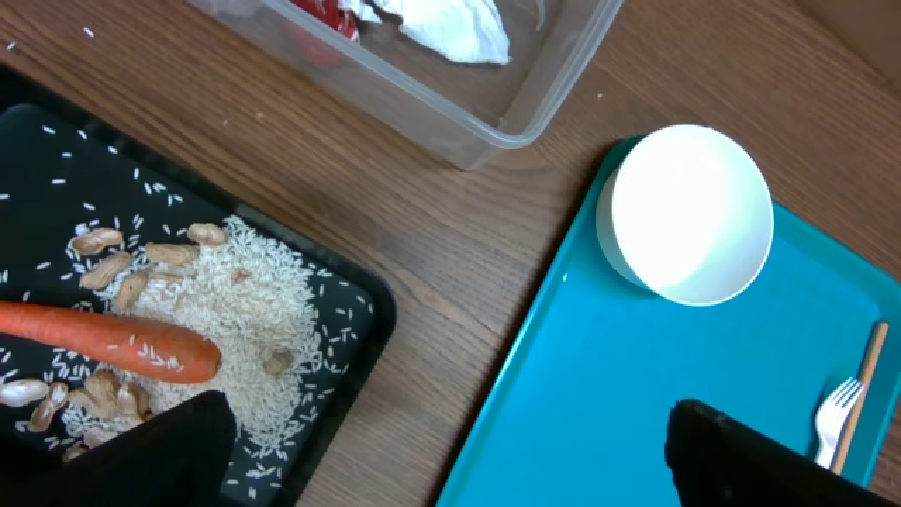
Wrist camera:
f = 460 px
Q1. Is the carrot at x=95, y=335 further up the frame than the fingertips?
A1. Yes

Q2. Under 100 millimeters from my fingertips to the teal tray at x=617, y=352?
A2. No

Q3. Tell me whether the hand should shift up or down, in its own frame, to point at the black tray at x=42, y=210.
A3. Down

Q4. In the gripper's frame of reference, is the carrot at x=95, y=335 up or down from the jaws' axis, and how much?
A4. Down 78 millimeters

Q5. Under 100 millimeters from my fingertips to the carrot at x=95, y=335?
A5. No

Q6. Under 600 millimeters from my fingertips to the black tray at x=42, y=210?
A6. Yes

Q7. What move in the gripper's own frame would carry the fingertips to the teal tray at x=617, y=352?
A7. Right 120 millimeters, down 138 millimeters, forward 197 millimeters

